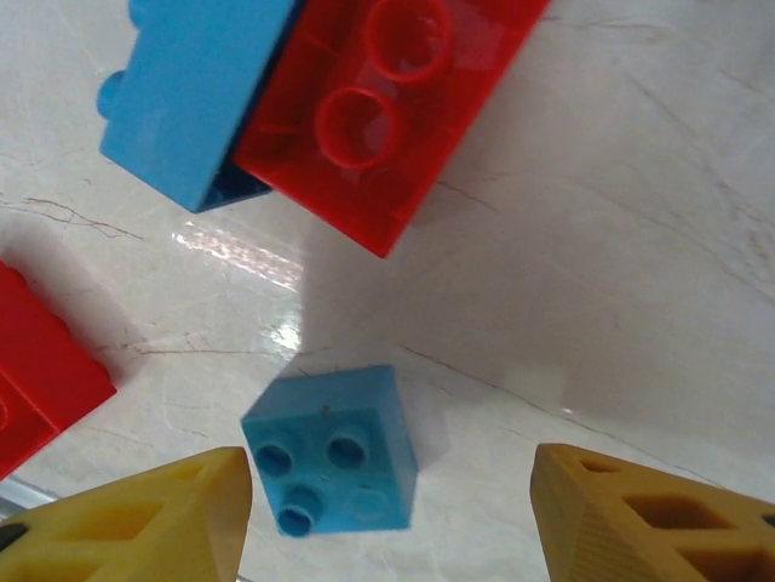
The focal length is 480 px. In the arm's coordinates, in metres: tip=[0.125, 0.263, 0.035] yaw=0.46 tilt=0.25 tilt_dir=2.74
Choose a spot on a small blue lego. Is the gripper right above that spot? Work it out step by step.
Small blue lego: at (333, 449)
Spot straight below the gripper: (394, 451)
Offset right in the image ≈ -0.013 m
Offset up in the image ≈ 0.001 m
Image right, in the arm's axes = (cos(yaw), sin(yaw)) = (cos(0.46), sin(0.46)) = (0.896, 0.444)
Image up, in the arm's axes = (-sin(yaw), cos(yaw)) = (-0.444, 0.896)
Move = offset right × image right + offset up × image up = -0.013 × (0.896, 0.444) + 0.001 × (-0.444, 0.896) = (-0.012, -0.005) m
Target = tip + move = (0.125, 0.263) + (-0.012, -0.005) = (0.113, 0.258) m
Distance to move = √((-0.012)² + (-0.005)²) = 0.013 m
Lined up (within 0.02 m)? 0.013 < 0.02, so yes
